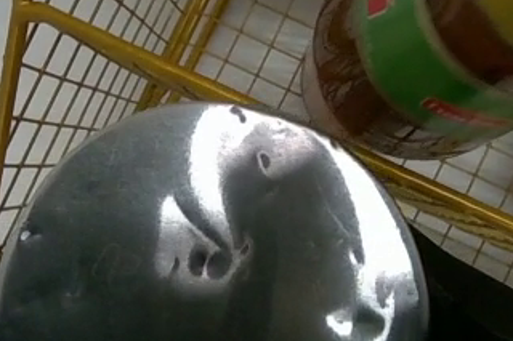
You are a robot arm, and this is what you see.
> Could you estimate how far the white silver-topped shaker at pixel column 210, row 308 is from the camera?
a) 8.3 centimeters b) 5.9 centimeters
a)
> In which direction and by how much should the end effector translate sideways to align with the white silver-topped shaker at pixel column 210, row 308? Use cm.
Left: 0.1 centimeters.
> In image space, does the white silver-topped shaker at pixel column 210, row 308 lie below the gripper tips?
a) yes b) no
a)
